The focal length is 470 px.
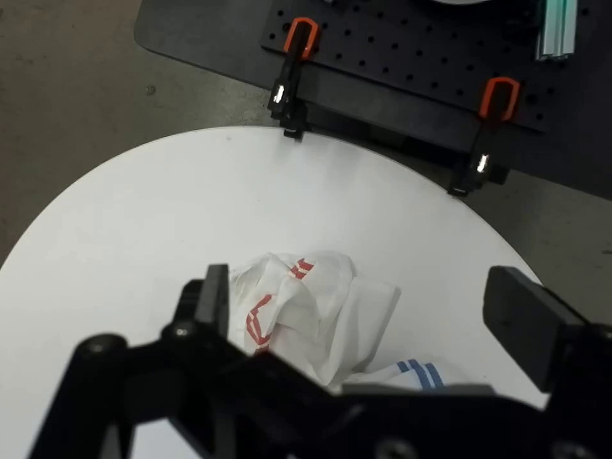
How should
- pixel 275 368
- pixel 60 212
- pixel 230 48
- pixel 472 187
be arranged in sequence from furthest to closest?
pixel 60 212 → pixel 230 48 → pixel 472 187 → pixel 275 368

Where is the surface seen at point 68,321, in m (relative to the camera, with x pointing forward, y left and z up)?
(0.698, 0.368, -0.143)

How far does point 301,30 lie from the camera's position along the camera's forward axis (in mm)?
493

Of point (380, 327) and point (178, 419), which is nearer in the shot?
point (178, 419)

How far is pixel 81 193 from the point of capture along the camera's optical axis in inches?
26.97

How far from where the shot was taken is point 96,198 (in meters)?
0.681

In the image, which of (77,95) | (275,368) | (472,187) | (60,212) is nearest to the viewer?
(275,368)

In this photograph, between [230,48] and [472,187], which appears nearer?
[472,187]

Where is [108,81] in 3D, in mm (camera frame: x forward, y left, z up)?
(1422, 620, 465)

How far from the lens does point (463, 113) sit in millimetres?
492

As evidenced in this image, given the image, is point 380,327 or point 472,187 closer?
point 472,187

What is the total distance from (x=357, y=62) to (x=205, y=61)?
0.595 feet

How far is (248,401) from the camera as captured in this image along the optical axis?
8.7 cm

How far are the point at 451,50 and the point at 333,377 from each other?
38.7 centimetres

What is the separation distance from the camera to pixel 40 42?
4.768 feet

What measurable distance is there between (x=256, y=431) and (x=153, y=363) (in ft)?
0.099

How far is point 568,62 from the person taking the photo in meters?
0.482

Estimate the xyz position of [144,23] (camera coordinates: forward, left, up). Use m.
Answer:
(0.564, 0.200, 0.255)

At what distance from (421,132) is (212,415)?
1.470ft

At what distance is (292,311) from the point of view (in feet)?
1.762

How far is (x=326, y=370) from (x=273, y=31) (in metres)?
0.401

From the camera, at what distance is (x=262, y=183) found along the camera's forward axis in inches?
24.98

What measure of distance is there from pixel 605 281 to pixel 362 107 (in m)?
1.100
